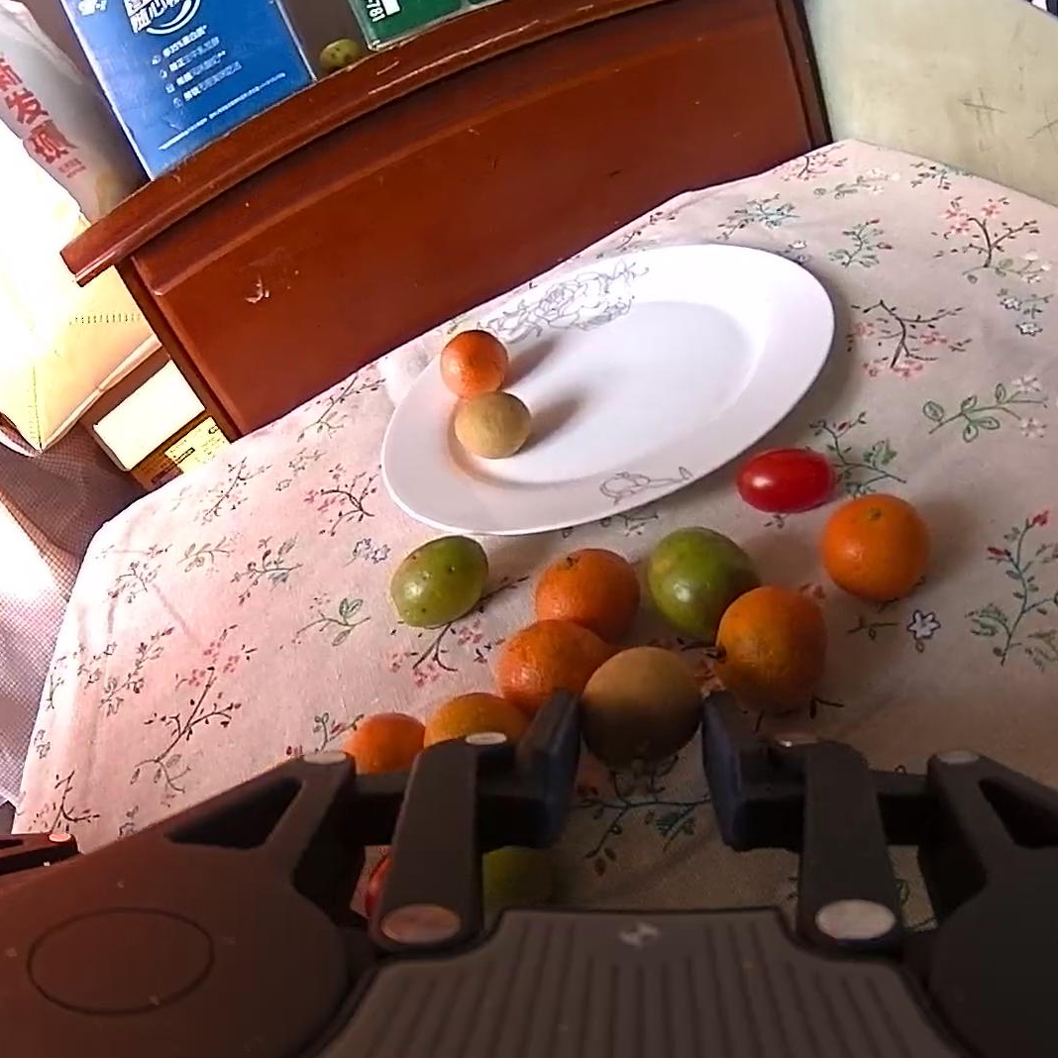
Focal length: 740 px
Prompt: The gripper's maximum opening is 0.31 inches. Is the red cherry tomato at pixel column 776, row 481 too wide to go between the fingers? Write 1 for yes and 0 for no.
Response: 1

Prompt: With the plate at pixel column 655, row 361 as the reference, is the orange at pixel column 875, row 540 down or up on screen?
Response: down

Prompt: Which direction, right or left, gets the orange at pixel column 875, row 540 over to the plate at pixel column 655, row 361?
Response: left

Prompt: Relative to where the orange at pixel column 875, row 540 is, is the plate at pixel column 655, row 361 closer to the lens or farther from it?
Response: farther

